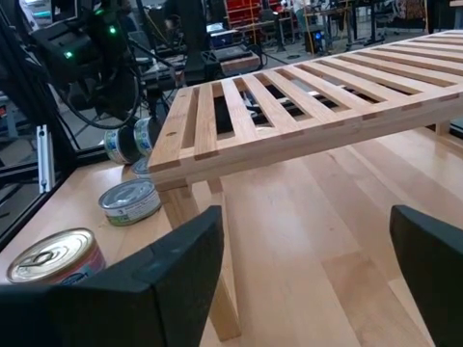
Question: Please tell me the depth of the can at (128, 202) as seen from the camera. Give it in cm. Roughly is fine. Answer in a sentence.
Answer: Along the camera's viewing axis, the can at (128, 202) is 47 cm out.

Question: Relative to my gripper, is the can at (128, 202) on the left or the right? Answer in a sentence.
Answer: Relative to my fingers, the can at (128, 202) is on my left.

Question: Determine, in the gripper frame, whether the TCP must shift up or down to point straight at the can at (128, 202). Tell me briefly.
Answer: Shift down.

